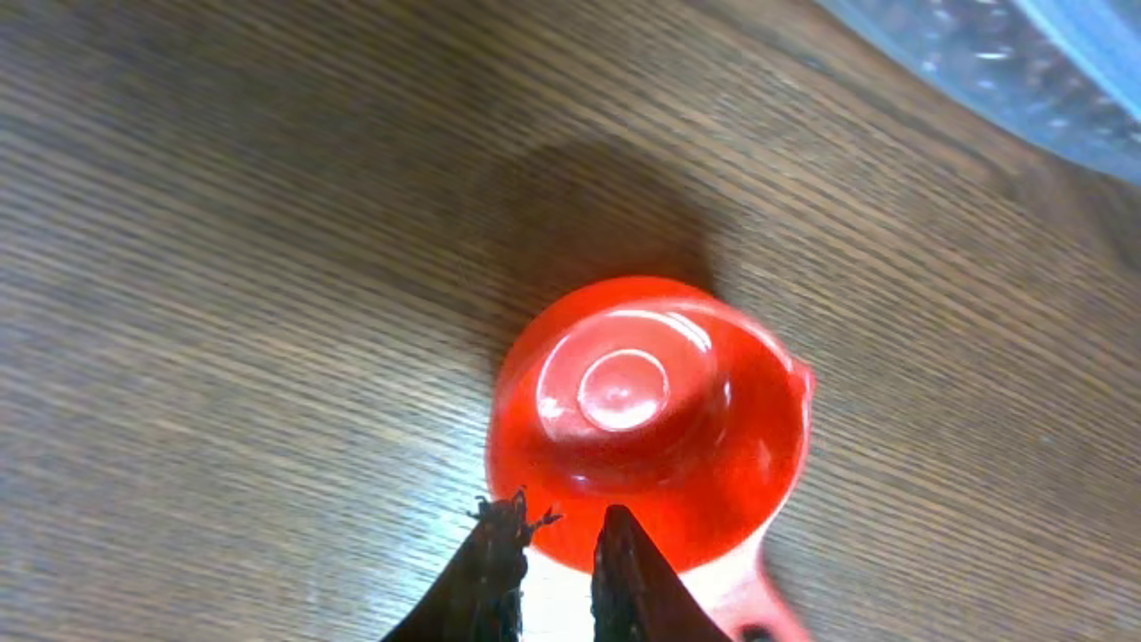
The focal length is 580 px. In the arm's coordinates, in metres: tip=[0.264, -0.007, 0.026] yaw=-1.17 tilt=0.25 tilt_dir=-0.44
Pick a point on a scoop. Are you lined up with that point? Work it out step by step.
Scoop: at (655, 391)
Going straight down, the gripper lands at: (542, 459)
Offset right in the picture ≈ 0.025 m
Offset up in the picture ≈ 0.012 m
Picture right, in the arm's axes = (cos(yaw), sin(yaw)) = (cos(-1.17), sin(-1.17)) = (0.390, -0.921)
Picture up, in the arm's axes = (-sin(yaw), cos(yaw)) = (0.921, 0.390)
Move = offset right * picture right + offset up * picture up = 0.025 * (0.390, -0.921) + 0.012 * (0.921, 0.390) = (0.021, -0.018) m
Goal = tip + move = (0.264, -0.007) + (0.021, -0.018) = (0.285, -0.025) m
Distance to move = sqrt(0.021^2 + (-0.018)^2) = 0.028 m
Lined up (within 0.02 m)? 0.028 >= 0.02, so no
